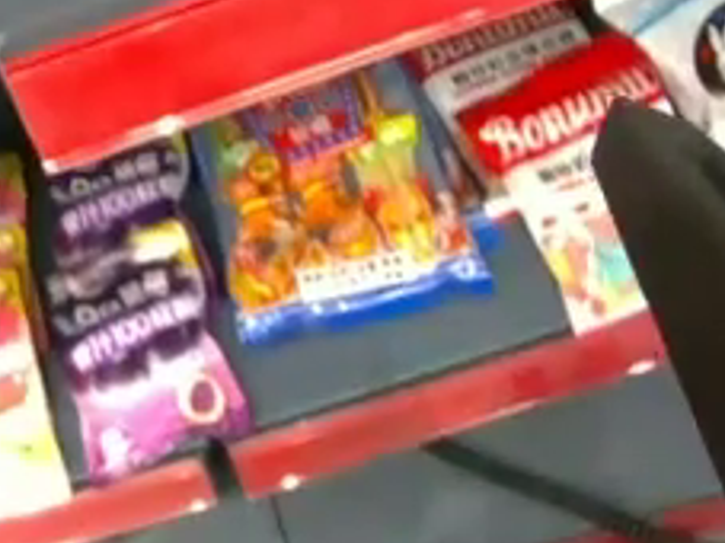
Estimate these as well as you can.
A string stretched from the point at (161, 439) to the point at (116, 20) would measure 39.5 cm.
Seen from the camera, of the point at (116, 20) and the point at (461, 135) the further one is the point at (461, 135).
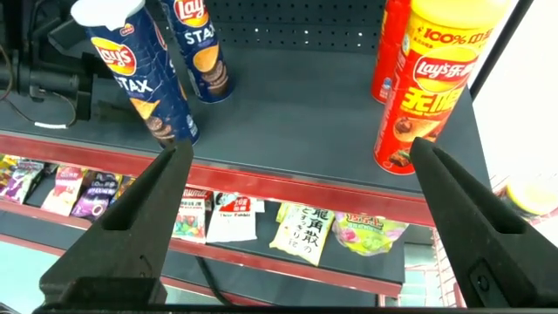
A string stretched from the point at (131, 153) to the point at (333, 291) would measure 87.0 cm.
Seen from the camera, of the point at (309, 93) and the point at (295, 234) the further one is the point at (295, 234).
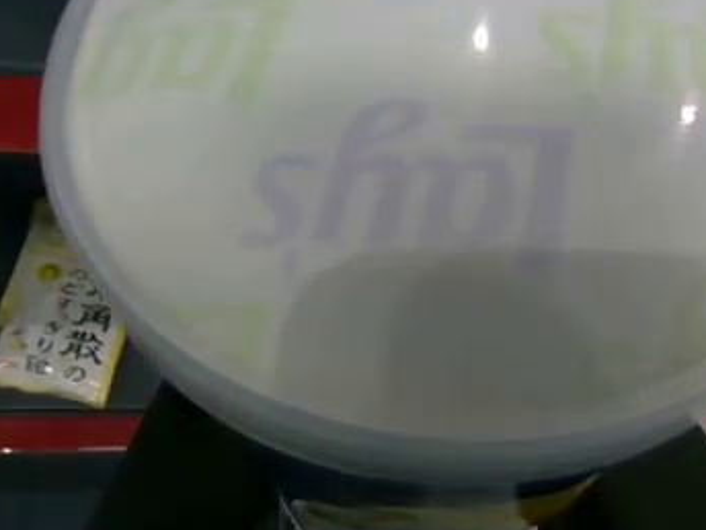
A string stretched from the point at (68, 481) to the point at (48, 405) would measure 40.7 cm.
Seen from the camera, of the point at (48, 405) and the point at (37, 506) the further one is the point at (37, 506).
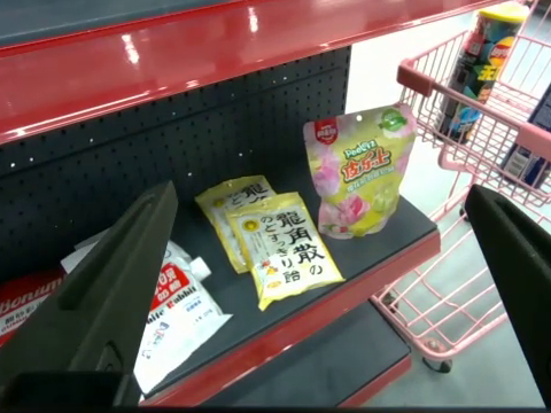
A string stretched from the point at (454, 266) to the point at (56, 100) would measure 118.1 cm.
Seen from the camera, of the point at (156, 367) and the point at (56, 100) the further one is the point at (156, 367).
